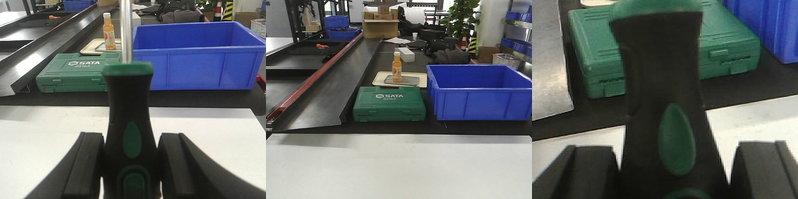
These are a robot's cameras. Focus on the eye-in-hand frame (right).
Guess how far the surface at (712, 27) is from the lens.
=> Maybe 85 cm.
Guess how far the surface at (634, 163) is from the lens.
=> Maybe 11 cm.
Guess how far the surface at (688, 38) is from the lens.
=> Maybe 10 cm.
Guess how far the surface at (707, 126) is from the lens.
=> Maybe 11 cm.
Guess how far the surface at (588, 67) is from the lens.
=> Maybe 74 cm.
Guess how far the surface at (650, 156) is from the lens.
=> Maybe 10 cm.
